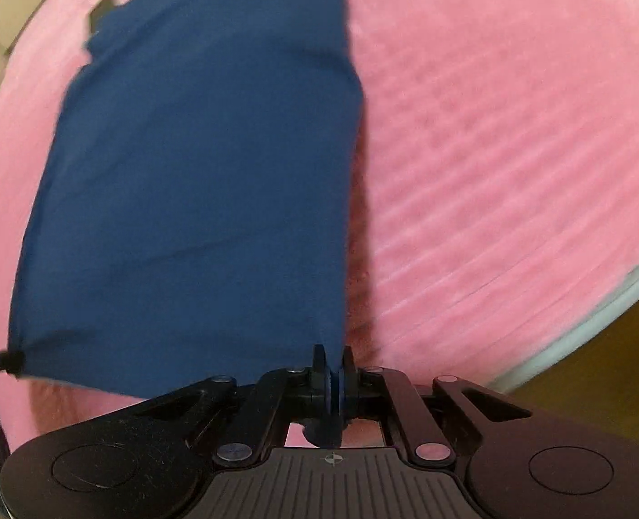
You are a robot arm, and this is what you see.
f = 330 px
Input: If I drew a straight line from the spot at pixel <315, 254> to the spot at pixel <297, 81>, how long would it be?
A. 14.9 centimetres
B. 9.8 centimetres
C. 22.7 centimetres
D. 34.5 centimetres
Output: B
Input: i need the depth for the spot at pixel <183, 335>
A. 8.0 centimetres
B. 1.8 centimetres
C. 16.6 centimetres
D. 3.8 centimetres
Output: C
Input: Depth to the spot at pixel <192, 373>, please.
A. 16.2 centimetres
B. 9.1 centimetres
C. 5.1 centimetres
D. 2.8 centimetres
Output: A
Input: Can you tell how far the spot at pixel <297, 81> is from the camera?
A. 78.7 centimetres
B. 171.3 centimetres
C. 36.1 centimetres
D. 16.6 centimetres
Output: D
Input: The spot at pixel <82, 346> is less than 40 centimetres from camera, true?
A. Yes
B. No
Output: A
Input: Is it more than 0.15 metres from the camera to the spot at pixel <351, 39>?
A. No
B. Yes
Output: B
